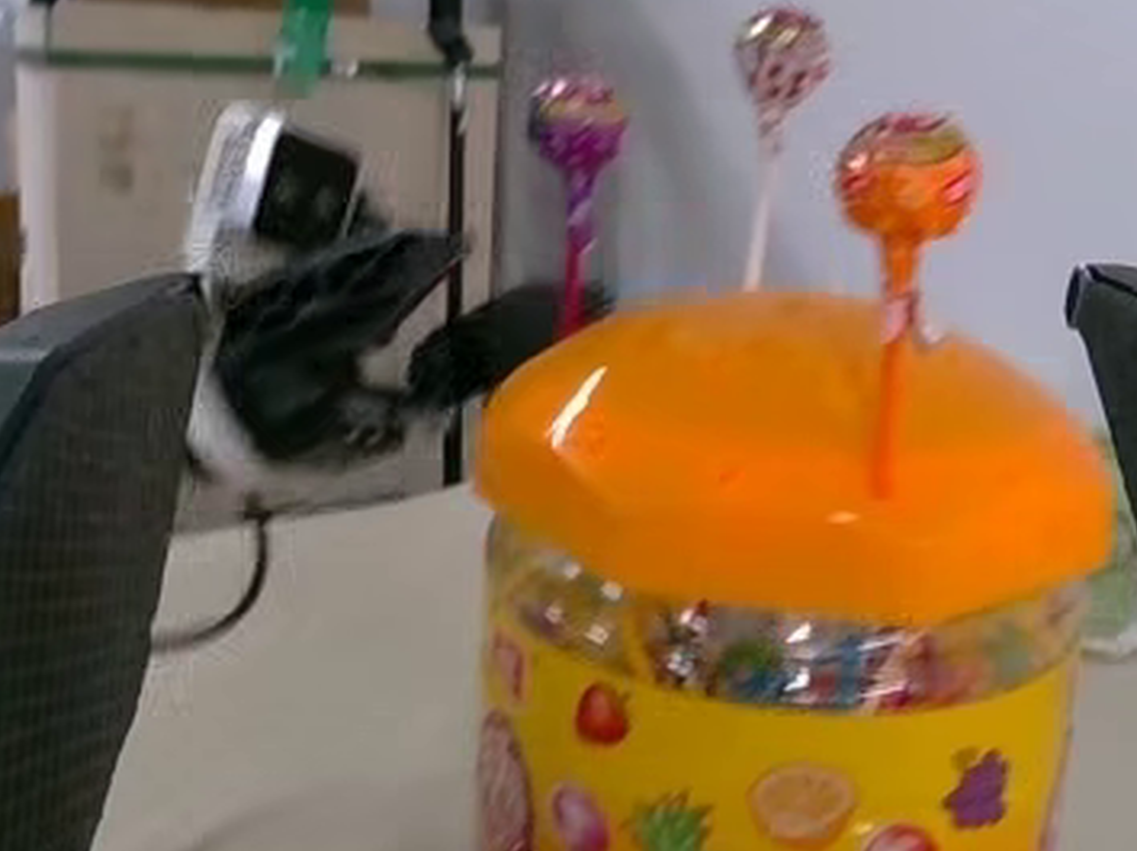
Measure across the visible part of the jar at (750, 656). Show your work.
True size ≈ 13.2 cm
Edge pixels: (486, 656), (1077, 656)
Size in pixels = 1077 - 486 = 591 px
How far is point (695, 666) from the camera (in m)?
0.254
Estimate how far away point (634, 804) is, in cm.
26.2
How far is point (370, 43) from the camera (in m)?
1.097
